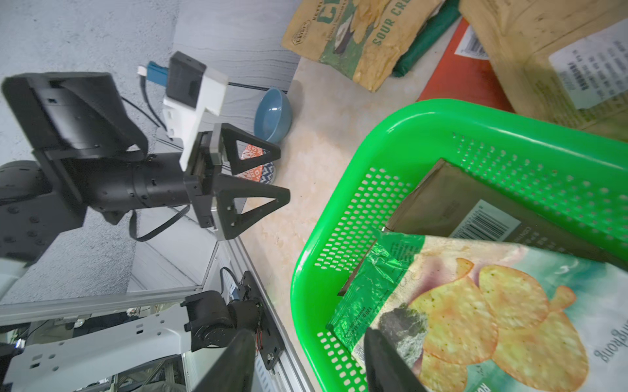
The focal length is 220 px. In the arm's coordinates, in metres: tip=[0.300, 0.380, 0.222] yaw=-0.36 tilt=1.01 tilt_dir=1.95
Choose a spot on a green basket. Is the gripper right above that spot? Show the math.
Green basket: pixel (559, 169)
Where the gripper would land: (439, 296)
Error right in the picture ≈ 0.087 m
Error up in the picture ≈ 0.082 m
Picture right, in the arm's axes = (cos(yaw), sin(yaw)) = (cos(-0.36), sin(-0.36)) = (0.936, -0.352)
Picture up, in the arm's axes = (-sin(yaw), cos(yaw)) = (0.352, 0.936)
Move = error right · picture right + error up · picture up = 0.087 · (0.936, -0.352) + 0.082 · (0.352, 0.936) = (0.110, 0.046) m
Goal = tip + move = (0.300, 0.380) + (0.110, 0.046) = (0.410, 0.426) m
Length of the move = √(0.110² + 0.046²) = 0.119 m
Lined up (within 0.02 m)? 0.119 ≥ 0.02, so no
